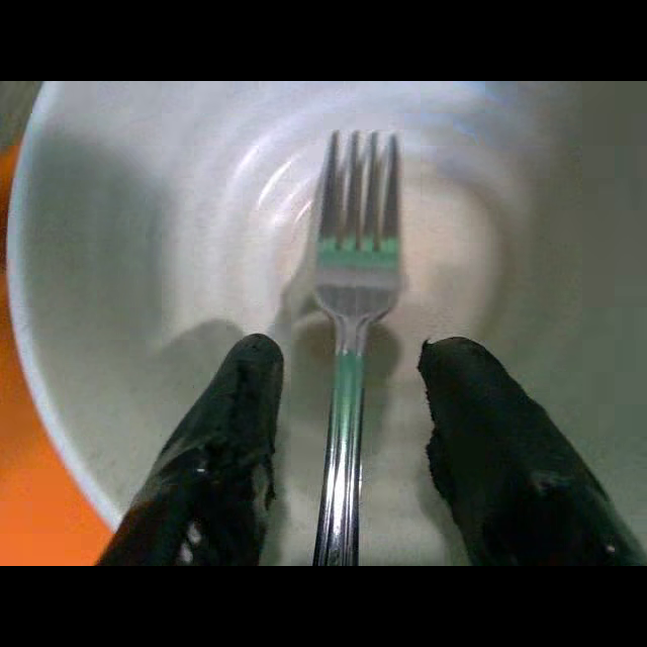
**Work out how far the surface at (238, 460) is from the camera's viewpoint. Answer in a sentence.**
Looking through the camera, the surface at (238, 460) is about 0.066 meters away.

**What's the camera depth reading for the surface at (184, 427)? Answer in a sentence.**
In this image, the depth of the surface at (184, 427) is roughly 0.069 meters.

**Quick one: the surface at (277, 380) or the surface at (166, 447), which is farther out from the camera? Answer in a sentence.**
Comparing the surface at (166, 447) with the surface at (277, 380), the object at greater depth is the surface at (277, 380).

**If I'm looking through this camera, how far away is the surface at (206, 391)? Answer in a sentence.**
The z-distance from the camera to the surface at (206, 391) is 0.077 meters.

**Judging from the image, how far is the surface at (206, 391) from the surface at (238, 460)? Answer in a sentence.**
A straight line from the surface at (206, 391) to the surface at (238, 460) would be 0.016 meters long.

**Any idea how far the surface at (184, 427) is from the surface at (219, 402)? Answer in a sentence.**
Measured point to point, the surface at (184, 427) and the surface at (219, 402) are 0.007 meters apart.

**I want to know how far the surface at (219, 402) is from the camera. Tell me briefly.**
The surface at (219, 402) sits 0.072 meters from the camera.

